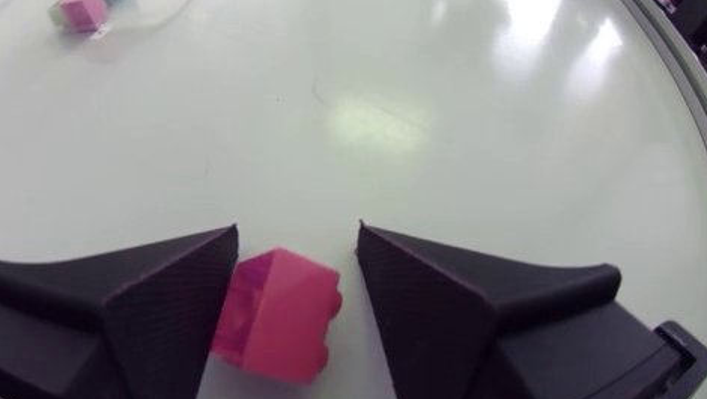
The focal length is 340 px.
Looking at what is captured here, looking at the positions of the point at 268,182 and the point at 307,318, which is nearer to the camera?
the point at 307,318

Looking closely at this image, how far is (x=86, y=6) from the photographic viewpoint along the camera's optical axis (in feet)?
0.54

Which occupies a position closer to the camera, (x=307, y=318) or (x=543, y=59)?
(x=307, y=318)

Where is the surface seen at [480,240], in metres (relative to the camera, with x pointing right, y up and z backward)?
(0.049, -0.017, -0.124)

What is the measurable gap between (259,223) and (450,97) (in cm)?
10.9

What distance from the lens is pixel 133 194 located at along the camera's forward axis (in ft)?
0.40

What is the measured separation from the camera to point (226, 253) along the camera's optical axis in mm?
92

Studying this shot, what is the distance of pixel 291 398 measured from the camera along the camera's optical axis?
0.09 m

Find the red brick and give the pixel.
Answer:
(279, 315)

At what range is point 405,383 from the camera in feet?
0.25

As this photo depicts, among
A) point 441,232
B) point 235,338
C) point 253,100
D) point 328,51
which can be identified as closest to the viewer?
point 235,338

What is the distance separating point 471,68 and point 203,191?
152mm

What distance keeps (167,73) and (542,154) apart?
0.20 metres

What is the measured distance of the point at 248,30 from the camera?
18.1 cm

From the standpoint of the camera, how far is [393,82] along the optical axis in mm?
162

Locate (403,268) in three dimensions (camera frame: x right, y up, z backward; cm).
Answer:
(1.2, -1.6, -7.9)

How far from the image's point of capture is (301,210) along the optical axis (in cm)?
12.6

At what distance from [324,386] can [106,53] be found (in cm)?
23.2
